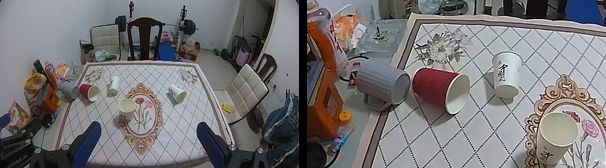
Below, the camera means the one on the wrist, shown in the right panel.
Can you estimate how long the red cup at column 440, row 89 is (centimetres)? No need to be exact. Reply in plain English.
At its longest, the red cup at column 440, row 89 measures roughly 12 cm.
Looking at the picture, what's the actual width of the red cup at column 440, row 89 (centimetres)? No need to be exact. Reply in plain English.
From the image, the width of the red cup at column 440, row 89 is estimated at 7 cm.
What depth does the camera see the orange box at column 316, row 109 at (centimetres)? No need to be exact. Reply in plain English.
Seen from the camera, the orange box at column 316, row 109 lies at a depth of 50 cm.
